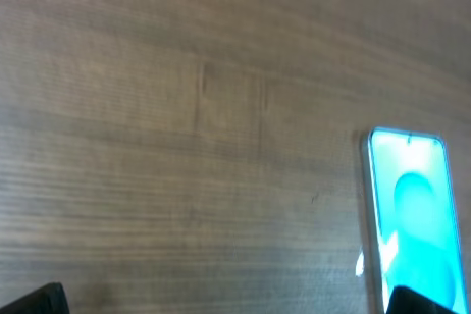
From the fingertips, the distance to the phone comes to 0.157 m.
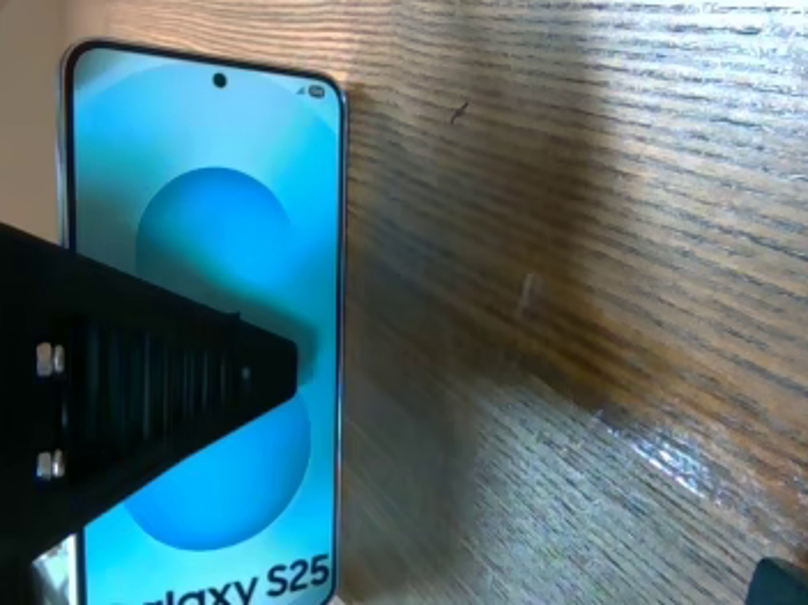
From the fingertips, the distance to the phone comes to 0.111 m.
